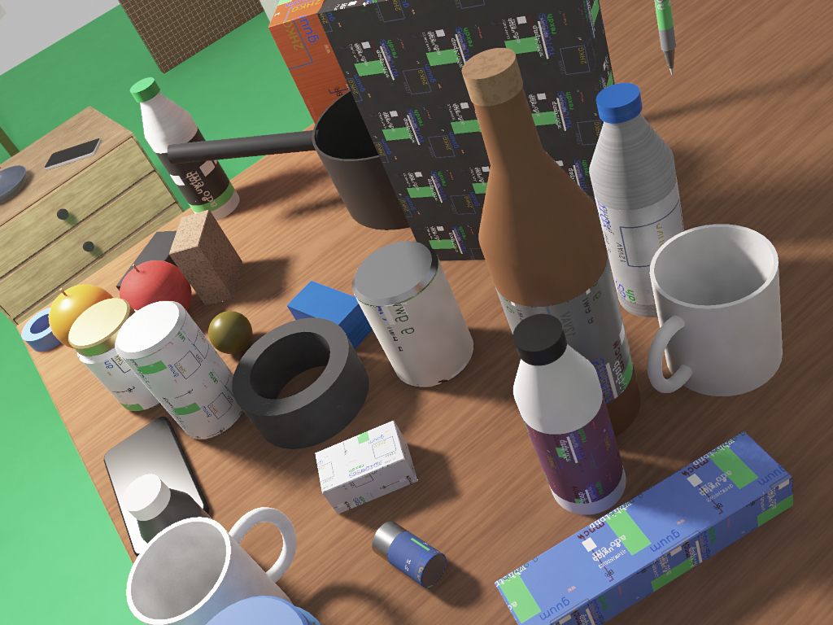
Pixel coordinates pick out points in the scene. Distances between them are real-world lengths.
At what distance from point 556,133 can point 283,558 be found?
0.391 m

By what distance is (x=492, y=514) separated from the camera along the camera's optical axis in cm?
60.0

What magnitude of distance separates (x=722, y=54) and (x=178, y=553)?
2.483 ft

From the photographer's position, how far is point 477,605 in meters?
0.556

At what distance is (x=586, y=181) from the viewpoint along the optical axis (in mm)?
691

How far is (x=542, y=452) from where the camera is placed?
0.539m

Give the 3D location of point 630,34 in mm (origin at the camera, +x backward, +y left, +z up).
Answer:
(-1003, -262, 339)

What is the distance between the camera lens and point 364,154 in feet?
3.205

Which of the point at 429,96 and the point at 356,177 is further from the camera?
the point at 356,177

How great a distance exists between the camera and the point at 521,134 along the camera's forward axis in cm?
45.8

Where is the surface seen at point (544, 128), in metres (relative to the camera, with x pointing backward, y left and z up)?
(-0.665, -0.104, 0.148)

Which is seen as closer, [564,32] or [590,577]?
[590,577]

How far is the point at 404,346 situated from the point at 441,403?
6.2 centimetres

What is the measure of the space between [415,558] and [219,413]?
0.256m

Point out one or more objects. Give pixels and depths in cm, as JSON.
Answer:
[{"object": "ball", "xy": [230, 332], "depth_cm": 79.7}, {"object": "bottle", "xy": [566, 418], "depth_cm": 50.1}]

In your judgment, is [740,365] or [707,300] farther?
[707,300]

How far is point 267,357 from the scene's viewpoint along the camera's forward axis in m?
0.744

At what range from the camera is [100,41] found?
439.0 centimetres
